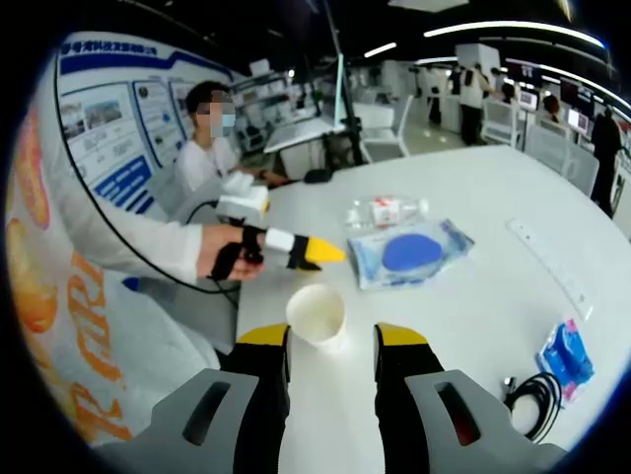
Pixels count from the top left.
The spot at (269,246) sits 9.3 in from the camera.
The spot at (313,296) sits 9.6 in from the camera.
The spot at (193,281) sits 8.6 in from the camera.
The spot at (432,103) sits 126.7 in from the camera.
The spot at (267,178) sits 44.7 in from the camera.
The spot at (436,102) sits 122.9 in from the camera.
